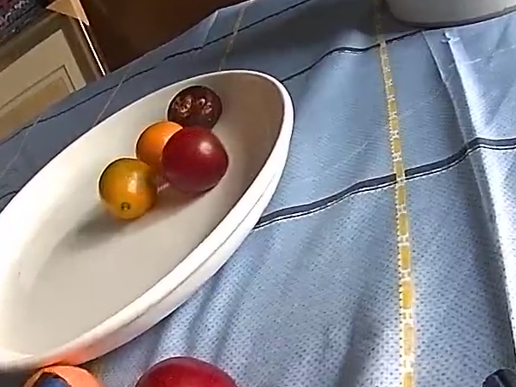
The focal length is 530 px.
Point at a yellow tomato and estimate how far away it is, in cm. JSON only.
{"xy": [127, 187], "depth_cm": 30.9}
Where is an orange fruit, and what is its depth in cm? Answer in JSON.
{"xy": [157, 140], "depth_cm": 32.7}
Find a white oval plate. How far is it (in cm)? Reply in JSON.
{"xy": [37, 307], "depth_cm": 30.8}
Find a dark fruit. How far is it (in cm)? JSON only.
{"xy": [195, 108], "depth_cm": 35.6}
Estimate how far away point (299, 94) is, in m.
0.36
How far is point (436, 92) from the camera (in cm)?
29.4
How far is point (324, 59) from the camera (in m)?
0.38
